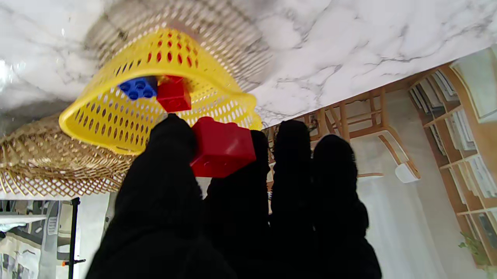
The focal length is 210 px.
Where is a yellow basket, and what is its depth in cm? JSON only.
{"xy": [111, 121], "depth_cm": 23.5}
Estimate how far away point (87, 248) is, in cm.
108.5
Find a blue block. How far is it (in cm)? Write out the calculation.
Pixel: (138, 87)
Edge pixels: (122, 90), (157, 85)
Apparent span = √((157 − 122)² + (90 − 85)²) = 35 px
Physical span ≈ 3.5 cm
Depth = focal length × physical span / apparent span = 210 × 3.5 / 35 = 21.0 cm
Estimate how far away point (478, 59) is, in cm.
55.0
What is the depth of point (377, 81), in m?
0.30
